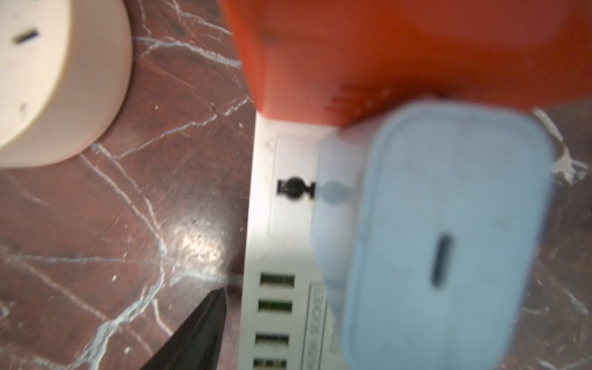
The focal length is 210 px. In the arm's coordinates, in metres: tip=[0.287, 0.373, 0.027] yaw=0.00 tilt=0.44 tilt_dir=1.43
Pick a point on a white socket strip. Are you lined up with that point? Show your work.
White socket strip: pixel (288, 338)
Spot straight below the gripper: (292, 301)
Gap right in the image ≈ -0.002 m
Gap up in the image ≈ -0.004 m
Image right, in the arm's axes = (cos(yaw), sin(yaw)) = (cos(0.00), sin(0.00)) = (1.000, 0.000)
Image up, in the arm's axes = (-sin(yaw), cos(yaw)) = (0.000, 1.000)
Move = gap right × image right + gap up × image up = -0.002 × (1.000, 0.000) + (-0.004) × (0.000, 1.000) = (-0.002, -0.004) m
Target = tip + move = (0.287, 0.373) + (-0.002, -0.004) = (0.285, 0.369) m
Length of the move = √((-0.002)² + (-0.004)²) = 0.004 m
Lined up (within 0.02 m)? 0.004 < 0.02, so yes
